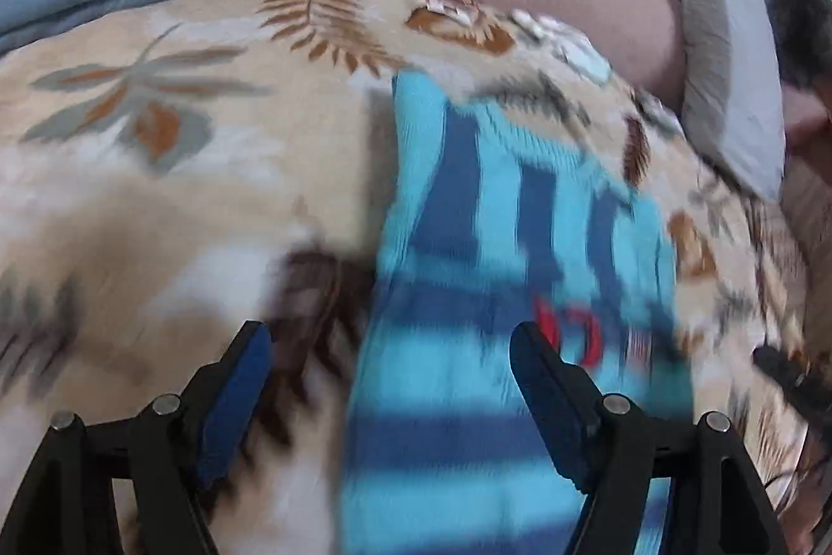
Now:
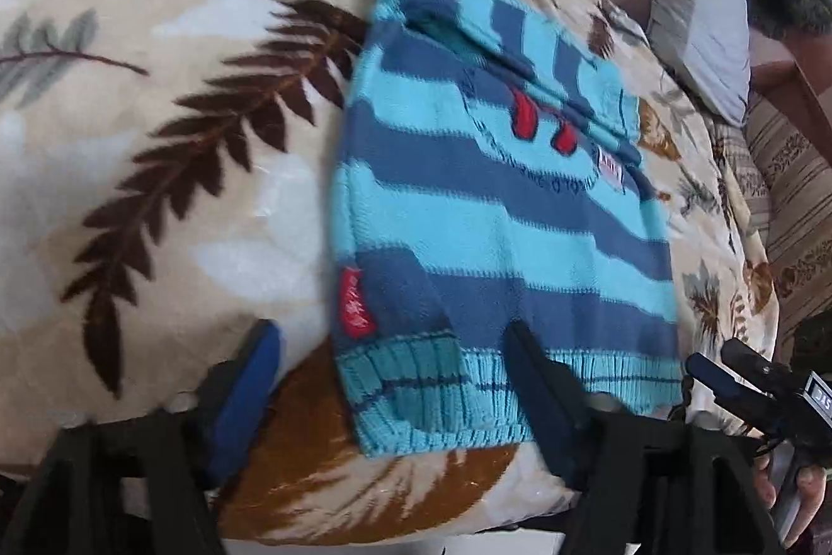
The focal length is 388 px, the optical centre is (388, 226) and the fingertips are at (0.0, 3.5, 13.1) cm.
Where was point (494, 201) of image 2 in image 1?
[500, 465]
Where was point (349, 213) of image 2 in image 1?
[354, 526]
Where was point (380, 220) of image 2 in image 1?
[384, 526]
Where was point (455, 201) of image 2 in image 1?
[458, 483]
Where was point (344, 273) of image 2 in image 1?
out of view
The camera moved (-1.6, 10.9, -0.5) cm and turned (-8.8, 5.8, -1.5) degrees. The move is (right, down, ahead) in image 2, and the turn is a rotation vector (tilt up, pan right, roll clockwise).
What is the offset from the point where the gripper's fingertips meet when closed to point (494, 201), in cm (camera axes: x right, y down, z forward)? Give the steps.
Same point in image 1: (500, 465)
Lens distortion: too large to triangulate
Estimated depth ≈ 18.9 cm
Right of the camera = (x - centre x) * depth / focal length = (494 - 388) * 18.9 / 388 = 5.2 cm
Down from the camera = (y - centre y) * depth / focal length = (201 - 226) * 18.9 / 388 = -1.2 cm
From the fingertips = (right, down, depth) - fingertips = (5.2, -1.2, 18.9) - (0.0, 3.5, 13.1) = (5.2, -4.7, 5.8) cm
Between the fingers? no
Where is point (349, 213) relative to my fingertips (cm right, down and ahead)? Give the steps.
Same point in image 1: (354, 526)
Lens distortion: too large to triangulate
Estimated depth ≈ 14.6 cm
Right of the camera = (x - centre x) * depth / focal length = (349 - 388) * 14.6 / 388 = -1.5 cm
Down from the camera = (y - centre y) * depth / focal length = (213 - 226) * 14.6 / 388 = -0.5 cm
From the fingertips = (right, down, depth) - fingertips = (-1.5, -0.5, 14.6) - (0.0, 3.5, 13.1) = (-1.5, -4.0, 1.5) cm
Between the fingers? no
